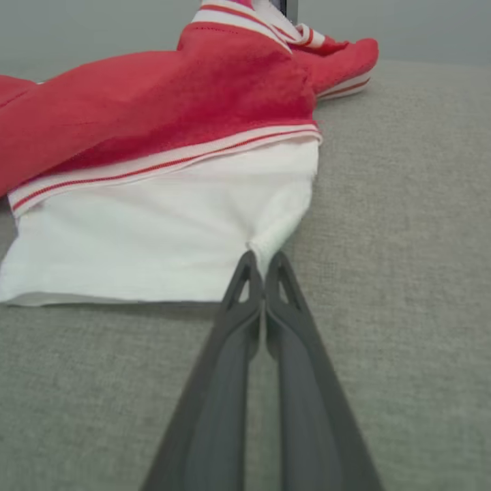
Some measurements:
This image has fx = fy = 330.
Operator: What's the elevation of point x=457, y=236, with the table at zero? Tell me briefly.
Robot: Its height is 0.0 inches.
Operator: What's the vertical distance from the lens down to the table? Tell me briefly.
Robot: It's 4.5 inches up.
